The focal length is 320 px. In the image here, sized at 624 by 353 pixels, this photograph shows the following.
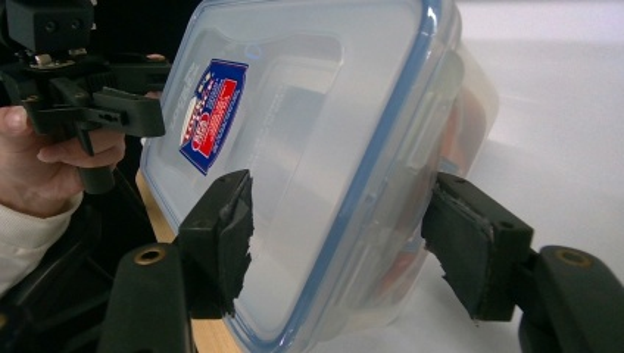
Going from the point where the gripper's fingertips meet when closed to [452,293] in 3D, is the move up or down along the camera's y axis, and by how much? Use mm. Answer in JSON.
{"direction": "down", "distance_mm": 41}

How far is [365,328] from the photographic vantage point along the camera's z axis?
0.450ft

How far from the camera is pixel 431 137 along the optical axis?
0.08m

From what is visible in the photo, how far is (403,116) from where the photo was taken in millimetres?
76

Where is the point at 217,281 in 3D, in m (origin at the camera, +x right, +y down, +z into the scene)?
(-0.021, 0.023, 0.071)

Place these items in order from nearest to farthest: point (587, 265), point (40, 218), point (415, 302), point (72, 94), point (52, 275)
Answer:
point (587, 265), point (415, 302), point (72, 94), point (40, 218), point (52, 275)

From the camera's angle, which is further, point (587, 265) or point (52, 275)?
point (52, 275)

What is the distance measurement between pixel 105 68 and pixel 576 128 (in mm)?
295

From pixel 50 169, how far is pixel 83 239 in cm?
13.7

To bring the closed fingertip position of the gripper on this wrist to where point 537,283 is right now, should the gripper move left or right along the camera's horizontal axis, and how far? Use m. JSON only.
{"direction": "right", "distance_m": 0.036}

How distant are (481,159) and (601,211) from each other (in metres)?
0.05

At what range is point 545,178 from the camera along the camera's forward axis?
0.13 metres

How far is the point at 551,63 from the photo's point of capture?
14.8 centimetres

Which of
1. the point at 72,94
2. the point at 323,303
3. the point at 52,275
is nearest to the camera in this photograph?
the point at 323,303

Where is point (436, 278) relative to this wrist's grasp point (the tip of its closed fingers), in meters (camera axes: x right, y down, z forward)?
(0.044, 0.037, 0.023)

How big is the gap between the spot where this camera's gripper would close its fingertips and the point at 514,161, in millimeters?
84

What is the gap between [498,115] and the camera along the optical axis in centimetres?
15.1

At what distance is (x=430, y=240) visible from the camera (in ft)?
0.31

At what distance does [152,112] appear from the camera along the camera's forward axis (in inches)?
7.33

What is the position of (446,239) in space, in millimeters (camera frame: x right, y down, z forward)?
(36, 17, 85)

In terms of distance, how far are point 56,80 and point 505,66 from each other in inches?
10.51

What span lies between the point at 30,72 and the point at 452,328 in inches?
11.19

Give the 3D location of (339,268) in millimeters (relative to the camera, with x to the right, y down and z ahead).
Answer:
(9, 30, 104)

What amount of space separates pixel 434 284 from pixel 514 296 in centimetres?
6.9

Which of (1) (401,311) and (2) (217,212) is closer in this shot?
(2) (217,212)

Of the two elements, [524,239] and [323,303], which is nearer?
[524,239]

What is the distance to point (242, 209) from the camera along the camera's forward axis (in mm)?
84
